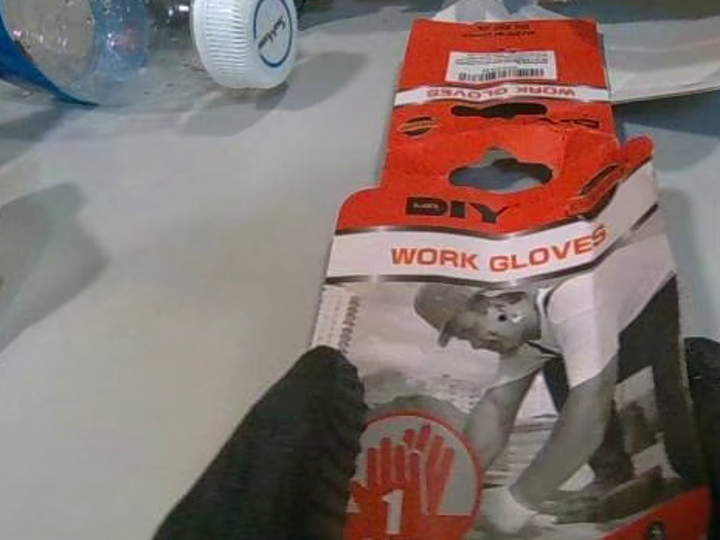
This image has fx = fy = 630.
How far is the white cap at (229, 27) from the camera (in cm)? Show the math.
Actual size ≈ 2.8 cm
Opposite edges: (190, 27), (297, 27)
Size in the image = 297 − 190 = 107 px
Depth = focal length × actual size ÷ size in the image = 630 × 2.8 ÷ 107 = 16.5 cm
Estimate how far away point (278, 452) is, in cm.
7.4
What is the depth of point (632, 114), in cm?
14.8
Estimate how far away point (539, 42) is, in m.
0.16
